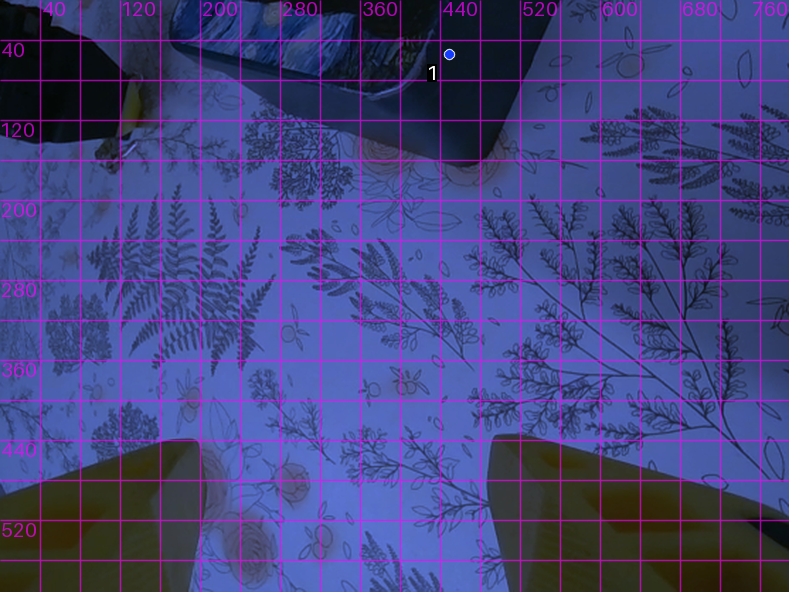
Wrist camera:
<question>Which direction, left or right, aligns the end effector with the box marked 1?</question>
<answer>right</answer>
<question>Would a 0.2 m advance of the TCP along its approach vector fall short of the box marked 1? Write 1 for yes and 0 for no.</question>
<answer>0</answer>
